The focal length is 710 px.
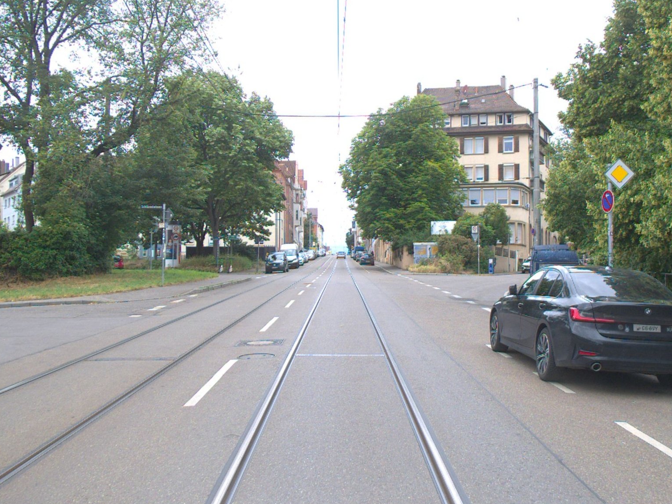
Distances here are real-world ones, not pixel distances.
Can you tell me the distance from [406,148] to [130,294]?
50.3 metres

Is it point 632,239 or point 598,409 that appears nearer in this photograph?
point 598,409

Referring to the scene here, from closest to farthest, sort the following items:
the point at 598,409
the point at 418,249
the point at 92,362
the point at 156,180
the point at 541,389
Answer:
the point at 598,409 < the point at 541,389 < the point at 92,362 < the point at 156,180 < the point at 418,249

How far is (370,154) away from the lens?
71151 mm

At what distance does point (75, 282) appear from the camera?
29.7m

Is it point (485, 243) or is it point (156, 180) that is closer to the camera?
point (156, 180)

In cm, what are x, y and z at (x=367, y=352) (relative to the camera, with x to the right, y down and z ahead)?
(48, 146, 1077)

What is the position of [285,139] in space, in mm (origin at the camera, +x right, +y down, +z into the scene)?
(-4188, -8901, 58734)

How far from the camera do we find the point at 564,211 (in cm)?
3051

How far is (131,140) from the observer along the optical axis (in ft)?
113

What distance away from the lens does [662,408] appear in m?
7.35

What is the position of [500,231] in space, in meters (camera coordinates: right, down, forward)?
(16.03, -1.91, 68.20)

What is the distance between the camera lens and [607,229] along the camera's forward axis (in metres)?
18.2

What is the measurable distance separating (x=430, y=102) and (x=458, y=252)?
61.7ft

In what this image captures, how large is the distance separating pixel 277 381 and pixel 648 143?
13077 mm

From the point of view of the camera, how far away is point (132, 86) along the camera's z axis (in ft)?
96.1

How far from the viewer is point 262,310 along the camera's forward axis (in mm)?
19004

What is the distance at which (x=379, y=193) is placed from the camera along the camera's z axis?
2799 inches

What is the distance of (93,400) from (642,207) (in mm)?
14251

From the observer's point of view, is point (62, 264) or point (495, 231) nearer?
point (62, 264)

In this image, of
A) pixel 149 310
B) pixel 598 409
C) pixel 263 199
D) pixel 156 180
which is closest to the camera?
pixel 598 409

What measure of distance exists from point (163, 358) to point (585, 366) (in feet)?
19.7

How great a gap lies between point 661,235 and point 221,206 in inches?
1868
